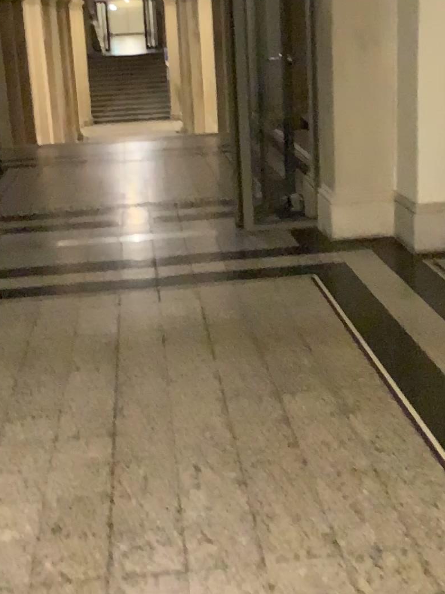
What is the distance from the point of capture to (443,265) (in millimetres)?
4812

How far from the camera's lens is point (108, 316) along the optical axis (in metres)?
4.36

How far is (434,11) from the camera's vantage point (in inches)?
191

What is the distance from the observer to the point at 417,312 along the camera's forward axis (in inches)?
164

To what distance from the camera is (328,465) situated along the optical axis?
286 cm

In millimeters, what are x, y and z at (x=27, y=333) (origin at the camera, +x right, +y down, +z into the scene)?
(-898, 168, 4159)

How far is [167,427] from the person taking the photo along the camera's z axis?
317 centimetres

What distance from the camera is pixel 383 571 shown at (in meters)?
2.34

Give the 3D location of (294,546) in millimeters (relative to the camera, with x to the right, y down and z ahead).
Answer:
(191, 656, 2463)

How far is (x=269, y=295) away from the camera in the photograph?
455cm

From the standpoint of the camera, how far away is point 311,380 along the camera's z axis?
350 centimetres
